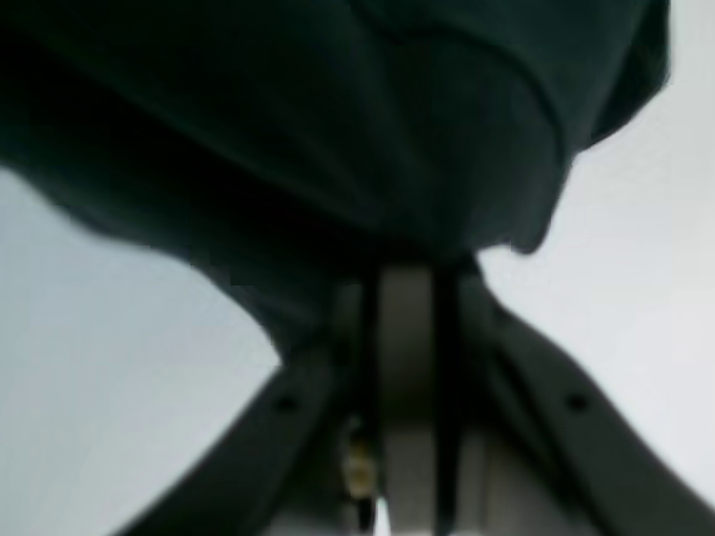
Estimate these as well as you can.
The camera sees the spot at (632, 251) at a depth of 44.1 cm.
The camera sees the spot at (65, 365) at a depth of 50.2 cm.
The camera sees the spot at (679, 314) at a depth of 41.6 cm.
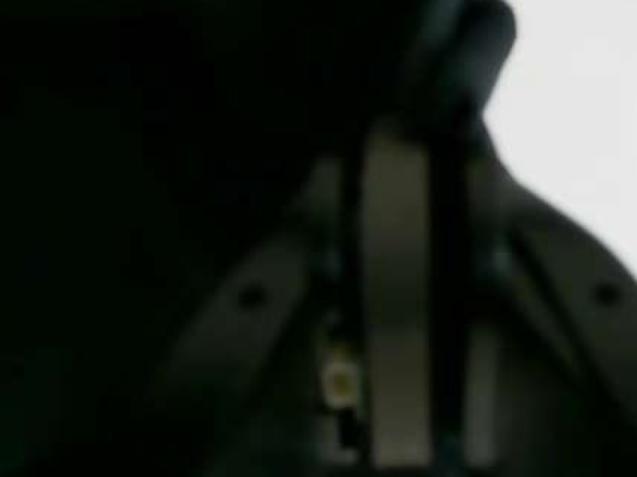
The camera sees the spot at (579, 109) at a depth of 15.8 cm.
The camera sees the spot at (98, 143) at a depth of 14.7 cm.
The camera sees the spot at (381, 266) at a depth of 9.9 cm.
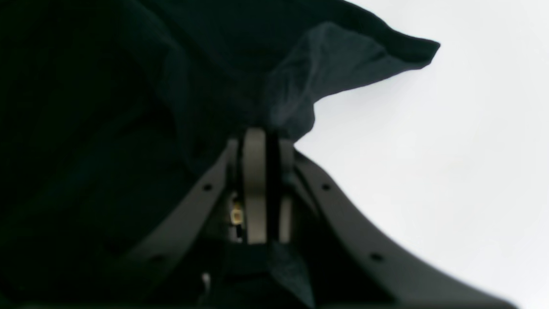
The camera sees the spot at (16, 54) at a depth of 17.8 cm.
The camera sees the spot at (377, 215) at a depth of 21.2 cm.
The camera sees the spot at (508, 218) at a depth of 21.6 cm.
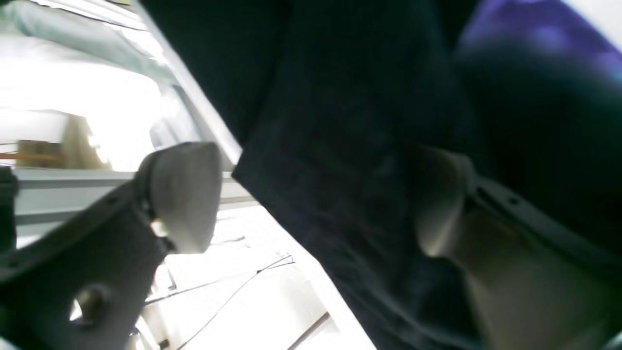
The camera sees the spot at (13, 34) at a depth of 78.4 cm.
